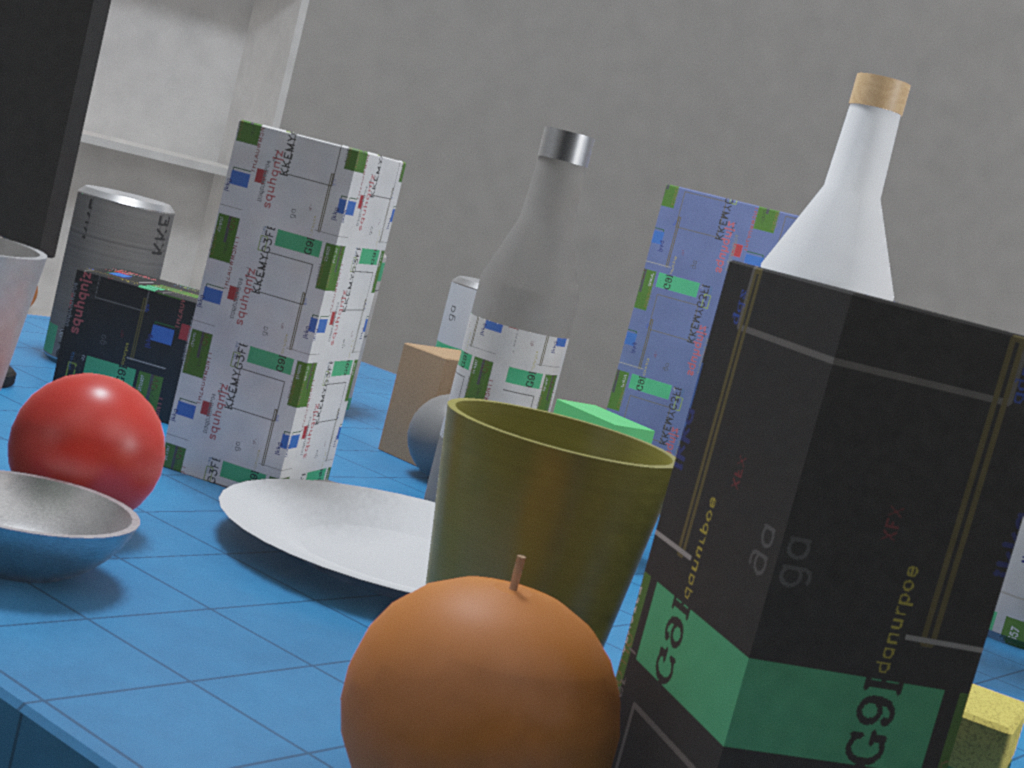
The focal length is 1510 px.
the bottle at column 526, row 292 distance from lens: 86.0cm
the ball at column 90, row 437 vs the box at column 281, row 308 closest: The ball
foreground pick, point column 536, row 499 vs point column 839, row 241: Point column 536, row 499
